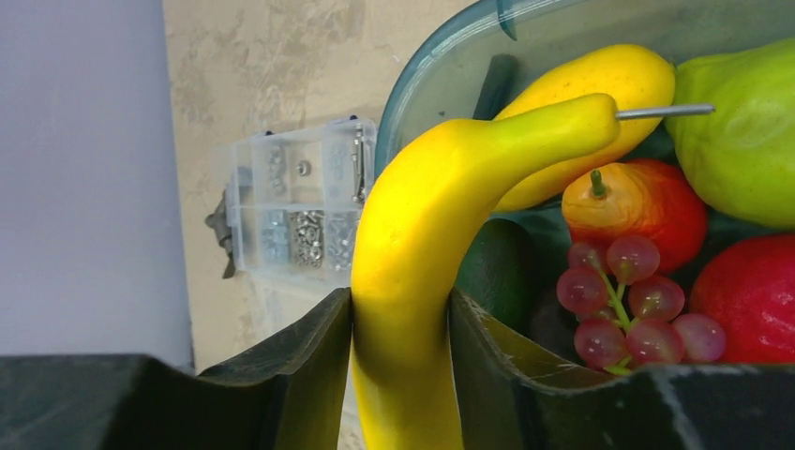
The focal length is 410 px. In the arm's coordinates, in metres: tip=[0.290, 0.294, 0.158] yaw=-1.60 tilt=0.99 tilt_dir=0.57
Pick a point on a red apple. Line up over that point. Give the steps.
Red apple: pixel (743, 290)
Going straight down, the gripper lands at: (517, 271)
Offset right in the image ≈ 0.096 m
Offset up in the image ≈ 0.005 m (measured in the arm's xy plane; from this camera angle, the point appears below the landing spot)
Image right, in the arm's axes = (cos(yaw), sin(yaw)) = (cos(-1.60), sin(-1.60)) = (-0.029, -1.000)
Image up, in the arm's axes = (-sin(yaw), cos(yaw)) = (1.000, -0.029)
Move = offset right × image right + offset up × image up = 0.096 × (-0.029, -1.000) + 0.005 × (1.000, -0.029) = (0.002, -0.096) m
New position = tip + move = (0.290, 0.294) + (0.002, -0.096) = (0.292, 0.198) m
Length of the move = √(0.002² + (-0.096)²) = 0.096 m
Already lined up (within 0.02 m)? 0.096 ≥ 0.02, so no
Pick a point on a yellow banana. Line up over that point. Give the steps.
Yellow banana: pixel (445, 180)
Going straight down, the gripper lands at: (517, 271)
Offset right in the image ≈ 0.031 m (measured in the arm's xy plane; from this camera angle, the point appears left of the landing spot)
Offset up in the image ≈ 0.042 m
Image right, in the arm's axes = (cos(yaw), sin(yaw)) = (cos(-1.60), sin(-1.60)) = (-0.029, -1.000)
Image up, in the arm's axes = (-sin(yaw), cos(yaw)) = (1.000, -0.029)
Move = offset right × image right + offset up × image up = 0.031 × (-0.029, -1.000) + 0.042 × (1.000, -0.029) = (0.041, -0.032) m
New position = tip + move = (0.290, 0.294) + (0.041, -0.032) = (0.331, 0.262) m
Length of the move = √(0.041² + (-0.032)²) = 0.052 m
Already lined up (within 0.02 m)? 0.052 ≥ 0.02, so no
